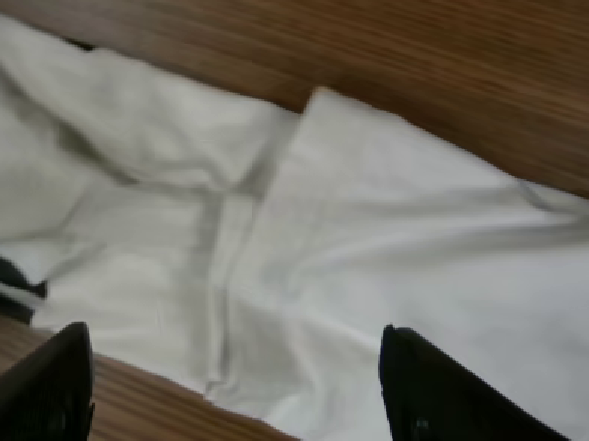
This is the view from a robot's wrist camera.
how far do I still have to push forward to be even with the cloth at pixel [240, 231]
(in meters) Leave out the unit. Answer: 0.130
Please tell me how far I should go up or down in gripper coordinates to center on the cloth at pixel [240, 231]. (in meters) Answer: 0.054 down
